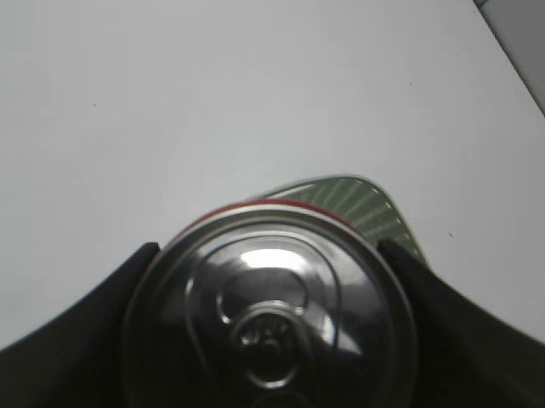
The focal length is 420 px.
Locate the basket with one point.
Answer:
(377,213)

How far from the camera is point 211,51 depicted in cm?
36.8

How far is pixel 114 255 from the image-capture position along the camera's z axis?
0.340m

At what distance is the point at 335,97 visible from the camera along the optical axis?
1.194 feet

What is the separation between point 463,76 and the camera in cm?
37.0

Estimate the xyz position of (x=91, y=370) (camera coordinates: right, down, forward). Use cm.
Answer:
(-3.0, 2.7, 7.1)

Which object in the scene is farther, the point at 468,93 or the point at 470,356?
the point at 468,93

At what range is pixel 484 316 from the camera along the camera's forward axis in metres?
0.082

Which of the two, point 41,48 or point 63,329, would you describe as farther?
point 41,48

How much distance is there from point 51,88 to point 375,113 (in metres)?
0.277

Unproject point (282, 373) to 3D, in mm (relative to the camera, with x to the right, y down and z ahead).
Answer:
(2, 33, 84)

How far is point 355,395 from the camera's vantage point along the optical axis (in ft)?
0.278

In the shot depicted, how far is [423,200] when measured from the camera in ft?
1.150

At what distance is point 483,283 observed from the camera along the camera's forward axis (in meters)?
0.342

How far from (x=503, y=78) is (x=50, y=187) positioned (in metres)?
0.397

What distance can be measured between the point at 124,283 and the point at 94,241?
270 millimetres

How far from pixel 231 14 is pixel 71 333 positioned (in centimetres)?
35.4
